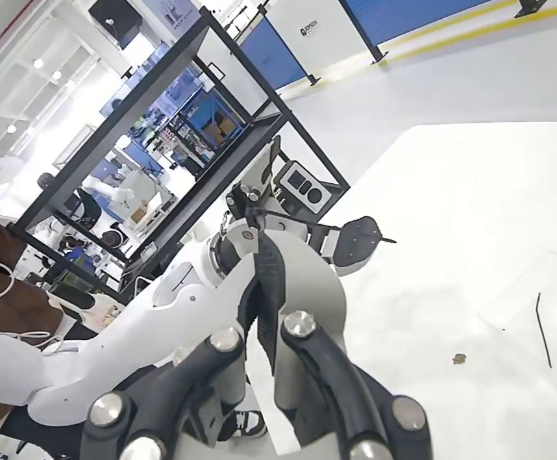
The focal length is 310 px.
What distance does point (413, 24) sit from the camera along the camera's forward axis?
85.92 inches

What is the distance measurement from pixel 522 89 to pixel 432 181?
4.341 feet

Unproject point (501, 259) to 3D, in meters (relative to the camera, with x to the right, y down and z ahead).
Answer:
(0.257, 0.037, 0.366)

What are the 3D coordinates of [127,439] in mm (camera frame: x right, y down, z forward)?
(-30, 42, 59)

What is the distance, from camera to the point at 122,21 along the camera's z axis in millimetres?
2438

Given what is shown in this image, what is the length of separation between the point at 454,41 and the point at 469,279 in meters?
2.27

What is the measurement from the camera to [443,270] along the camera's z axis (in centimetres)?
40.8

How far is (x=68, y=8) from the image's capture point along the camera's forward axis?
364.2cm

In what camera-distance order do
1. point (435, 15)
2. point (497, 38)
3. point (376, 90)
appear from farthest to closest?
point (376, 90) → point (435, 15) → point (497, 38)

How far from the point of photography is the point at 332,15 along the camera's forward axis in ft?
8.31

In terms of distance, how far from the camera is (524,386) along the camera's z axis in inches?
10.87

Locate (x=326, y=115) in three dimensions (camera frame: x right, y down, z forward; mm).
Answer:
(406, -979, 2832)

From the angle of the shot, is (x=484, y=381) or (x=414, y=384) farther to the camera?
(x=414, y=384)

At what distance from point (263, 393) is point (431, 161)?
0.47 metres

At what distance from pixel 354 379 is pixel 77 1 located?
5193mm

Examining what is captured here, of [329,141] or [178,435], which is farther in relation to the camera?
[329,141]

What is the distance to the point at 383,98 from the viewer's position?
226.0 centimetres

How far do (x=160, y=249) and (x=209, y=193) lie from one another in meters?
0.22

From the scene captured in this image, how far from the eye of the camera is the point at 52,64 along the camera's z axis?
4.19 m

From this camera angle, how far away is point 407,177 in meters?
0.57

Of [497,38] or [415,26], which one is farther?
[415,26]

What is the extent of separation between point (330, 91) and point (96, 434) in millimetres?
3341

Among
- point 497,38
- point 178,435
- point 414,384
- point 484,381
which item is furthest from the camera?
point 497,38
